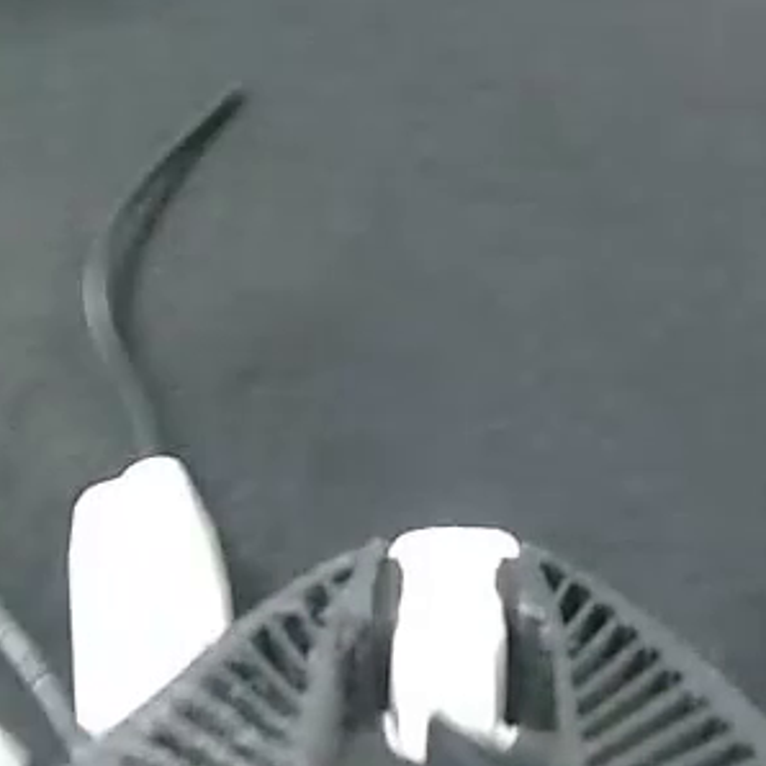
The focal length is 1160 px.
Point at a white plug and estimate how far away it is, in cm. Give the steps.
Location: (451, 605)
Opposite edges: (393, 643), (508, 644)
Size in pixels = sqrt((508 - 393)^2 + (644 - 643)^2) = 115 px
Actual size ≈ 1.2 cm
Depth = focal length * actual size / size in pixels = 1160 * 1.2 / 115 = 12.1 cm
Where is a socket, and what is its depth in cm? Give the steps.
Location: (147, 574)
Opposite edges: (70, 597), (230, 588)
Size in pixels = sqrt((230 - 70)^2 + (597 - 588)^2) = 160 px
Actual size ≈ 2.7 cm
Depth = focal length * actual size / size in pixels = 1160 * 2.7 / 160 = 19.6 cm
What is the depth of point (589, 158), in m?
0.27
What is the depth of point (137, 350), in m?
0.25
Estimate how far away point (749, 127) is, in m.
0.27
